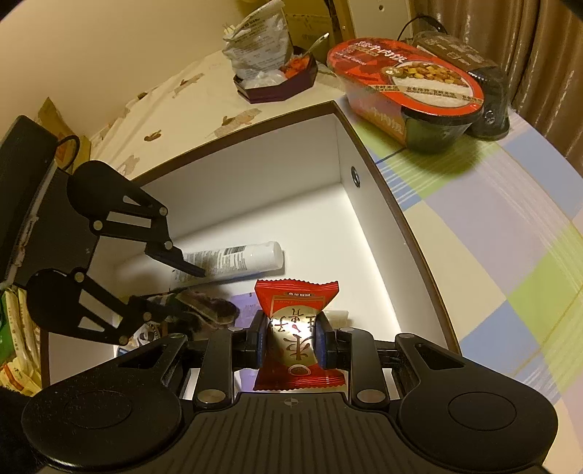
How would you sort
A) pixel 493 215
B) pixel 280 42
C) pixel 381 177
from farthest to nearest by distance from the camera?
pixel 280 42 → pixel 493 215 → pixel 381 177

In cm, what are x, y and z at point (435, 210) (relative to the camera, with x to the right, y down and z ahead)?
(15.3, -4.2, 24.6)

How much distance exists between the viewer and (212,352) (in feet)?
0.251

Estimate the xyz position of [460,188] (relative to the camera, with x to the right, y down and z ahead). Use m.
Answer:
(0.192, -0.069, 0.249)

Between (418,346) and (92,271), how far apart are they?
363 mm

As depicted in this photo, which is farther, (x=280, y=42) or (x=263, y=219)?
(x=280, y=42)

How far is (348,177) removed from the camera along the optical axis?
0.830ft

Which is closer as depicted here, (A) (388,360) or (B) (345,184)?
(A) (388,360)

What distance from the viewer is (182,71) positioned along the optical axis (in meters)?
1.180

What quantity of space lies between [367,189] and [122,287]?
0.319 meters

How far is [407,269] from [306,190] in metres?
0.159

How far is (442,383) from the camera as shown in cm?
5.6

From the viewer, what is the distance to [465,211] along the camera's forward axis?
23.8cm

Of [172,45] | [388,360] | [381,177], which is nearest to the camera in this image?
[388,360]

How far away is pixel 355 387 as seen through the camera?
0.060 metres

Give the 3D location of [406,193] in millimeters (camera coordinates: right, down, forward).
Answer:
(126, -62, 262)

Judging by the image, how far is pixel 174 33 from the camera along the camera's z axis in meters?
0.984

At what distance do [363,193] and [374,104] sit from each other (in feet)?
0.414

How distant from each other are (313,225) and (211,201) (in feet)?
0.363

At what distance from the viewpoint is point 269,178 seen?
0.862ft

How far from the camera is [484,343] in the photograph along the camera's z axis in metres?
0.184

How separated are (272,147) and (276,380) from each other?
190 mm
